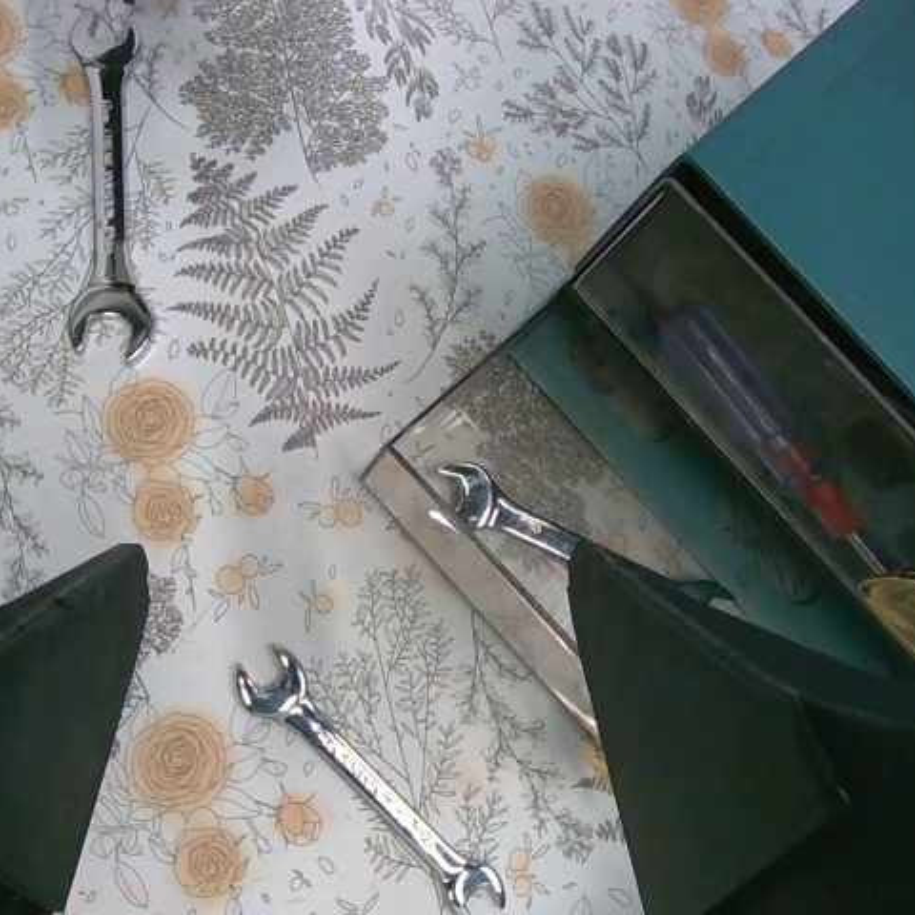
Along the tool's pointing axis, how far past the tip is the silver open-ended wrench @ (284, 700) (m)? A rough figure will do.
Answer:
about 0.05 metres
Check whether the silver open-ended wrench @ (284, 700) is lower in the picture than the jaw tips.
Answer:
yes
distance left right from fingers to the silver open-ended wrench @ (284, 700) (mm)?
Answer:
left: 33 millimetres
